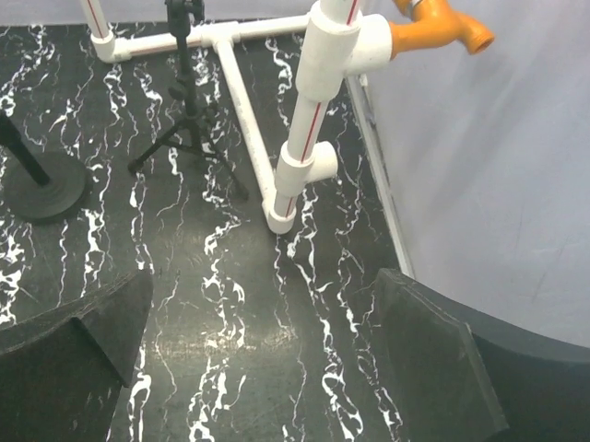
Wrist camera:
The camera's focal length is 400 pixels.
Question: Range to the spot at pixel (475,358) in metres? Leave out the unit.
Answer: 0.080

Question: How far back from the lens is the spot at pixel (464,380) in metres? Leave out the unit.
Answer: 0.084

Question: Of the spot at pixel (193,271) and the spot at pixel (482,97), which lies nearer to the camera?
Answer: spot at pixel (482,97)

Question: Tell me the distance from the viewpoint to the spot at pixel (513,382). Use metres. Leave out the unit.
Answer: 0.068

